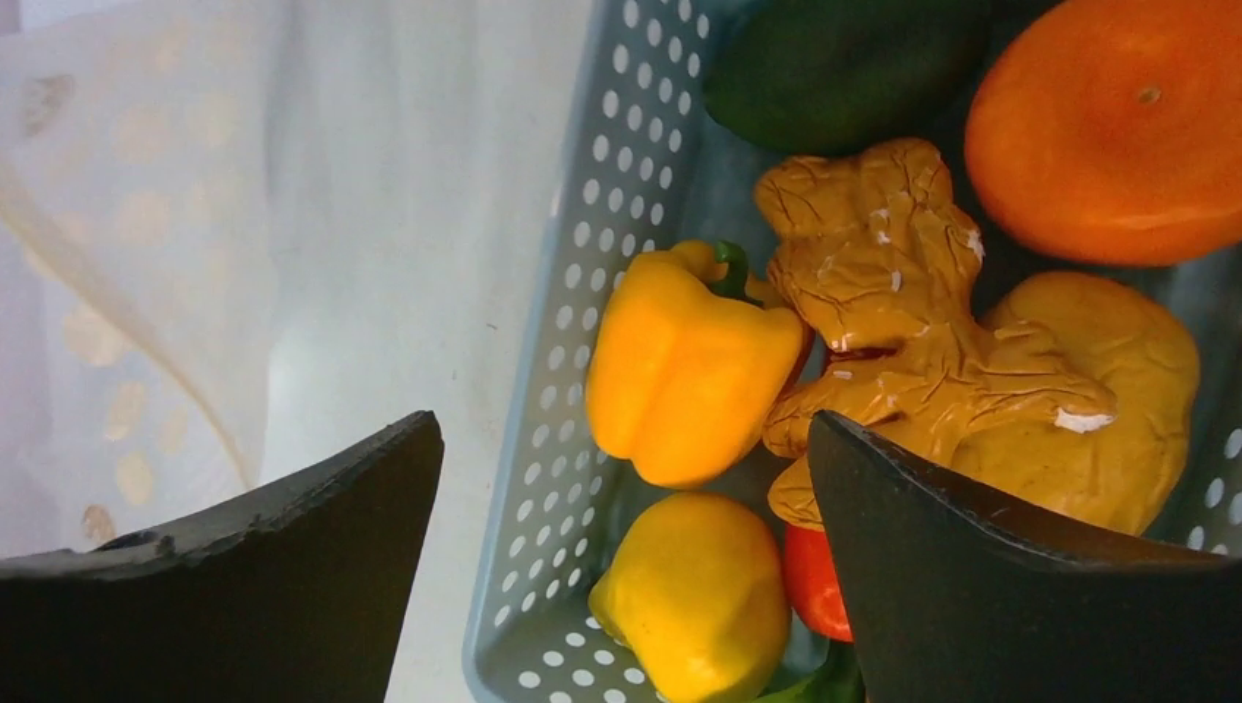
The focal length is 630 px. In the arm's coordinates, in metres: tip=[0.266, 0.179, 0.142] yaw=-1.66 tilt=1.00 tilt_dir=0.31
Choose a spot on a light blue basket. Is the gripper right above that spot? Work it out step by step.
Light blue basket: pixel (661, 175)
Going straight down, the gripper lands at: (727, 408)
Error right in the image ≈ -0.039 m
Error up in the image ≈ 0.088 m
Image right, in the arm's axes = (cos(yaw), sin(yaw)) = (cos(-1.66), sin(-1.66)) = (-0.089, -0.996)
Image up, in the arm's axes = (-sin(yaw), cos(yaw)) = (0.996, -0.089)
Move = error right * image right + error up * image up = -0.039 * (-0.089, -0.996) + 0.088 * (0.996, -0.089) = (0.091, 0.031) m
Target = tip + move = (0.266, 0.179) + (0.091, 0.031) = (0.357, 0.210) m
Length of the move = sqrt(0.091^2 + 0.031^2) = 0.096 m
Lined up (within 0.02 m)? 0.096 >= 0.02, so no
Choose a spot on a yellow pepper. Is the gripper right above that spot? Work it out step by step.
Yellow pepper: pixel (700, 347)
Going straight down, the gripper lands at: (727, 408)
Error right in the image ≈ -0.005 m
Error up in the image ≈ 0.019 m
Image right, in the arm's axes = (cos(yaw), sin(yaw)) = (cos(-1.66), sin(-1.66)) = (-0.089, -0.996)
Image up, in the arm's axes = (-sin(yaw), cos(yaw)) = (0.996, -0.089)
Move = error right * image right + error up * image up = -0.005 * (-0.089, -0.996) + 0.019 * (0.996, -0.089) = (0.019, 0.003) m
Target = tip + move = (0.266, 0.179) + (0.019, 0.003) = (0.285, 0.182) m
Length of the move = sqrt(0.019^2 + 0.003^2) = 0.019 m
Lined up (within 0.02 m)? 0.019 < 0.02, so yes
